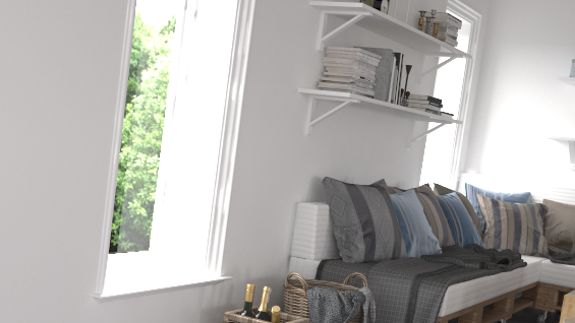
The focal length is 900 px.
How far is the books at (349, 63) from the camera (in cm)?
455.1
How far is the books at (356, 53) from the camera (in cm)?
452.5
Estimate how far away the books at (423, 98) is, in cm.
539.6
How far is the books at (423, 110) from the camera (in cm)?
541.3
